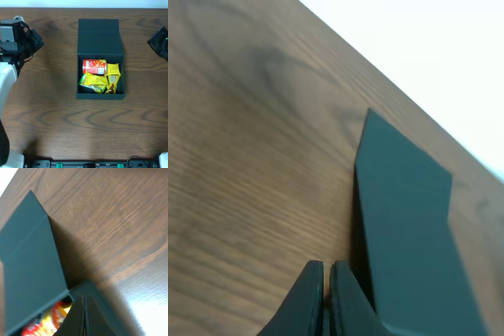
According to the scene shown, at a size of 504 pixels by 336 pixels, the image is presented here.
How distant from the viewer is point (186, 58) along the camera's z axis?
9.94 inches

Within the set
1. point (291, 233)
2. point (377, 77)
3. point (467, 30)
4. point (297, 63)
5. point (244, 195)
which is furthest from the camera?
point (377, 77)

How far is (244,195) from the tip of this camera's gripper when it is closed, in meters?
0.19

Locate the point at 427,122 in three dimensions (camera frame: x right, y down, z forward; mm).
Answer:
(144, -71, 482)

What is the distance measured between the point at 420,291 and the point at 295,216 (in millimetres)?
143

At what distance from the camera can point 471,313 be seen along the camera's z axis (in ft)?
1.13

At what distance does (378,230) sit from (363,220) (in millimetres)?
19

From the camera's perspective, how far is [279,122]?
0.995 feet

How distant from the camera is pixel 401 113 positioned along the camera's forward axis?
44.1 cm

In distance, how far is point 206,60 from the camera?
0.865 ft

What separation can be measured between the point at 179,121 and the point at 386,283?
0.23 metres

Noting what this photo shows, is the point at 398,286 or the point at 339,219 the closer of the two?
the point at 398,286

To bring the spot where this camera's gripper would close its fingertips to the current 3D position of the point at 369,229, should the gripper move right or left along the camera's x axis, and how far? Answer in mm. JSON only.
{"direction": "right", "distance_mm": 38}

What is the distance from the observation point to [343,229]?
0.34 m

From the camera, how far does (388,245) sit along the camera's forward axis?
312mm

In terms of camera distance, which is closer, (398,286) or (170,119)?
(170,119)

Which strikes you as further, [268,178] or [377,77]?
[377,77]

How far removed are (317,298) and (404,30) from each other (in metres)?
0.38

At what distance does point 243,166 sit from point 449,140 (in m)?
0.37

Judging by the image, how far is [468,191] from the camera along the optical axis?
0.53m

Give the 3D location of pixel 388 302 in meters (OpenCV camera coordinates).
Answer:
(0.045, 0.115, 0.262)

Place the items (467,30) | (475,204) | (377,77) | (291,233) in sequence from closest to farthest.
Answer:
(291,233) → (467,30) → (377,77) → (475,204)

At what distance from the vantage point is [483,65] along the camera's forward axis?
39.5 centimetres

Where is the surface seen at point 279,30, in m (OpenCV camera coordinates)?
(-0.061, -0.147, 0.322)

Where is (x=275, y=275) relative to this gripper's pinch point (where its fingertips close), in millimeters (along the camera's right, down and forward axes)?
(-51, 65, 180)

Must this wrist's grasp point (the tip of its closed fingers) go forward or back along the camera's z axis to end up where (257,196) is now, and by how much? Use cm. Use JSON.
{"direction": "forward", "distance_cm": 18.0}

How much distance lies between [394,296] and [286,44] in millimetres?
274
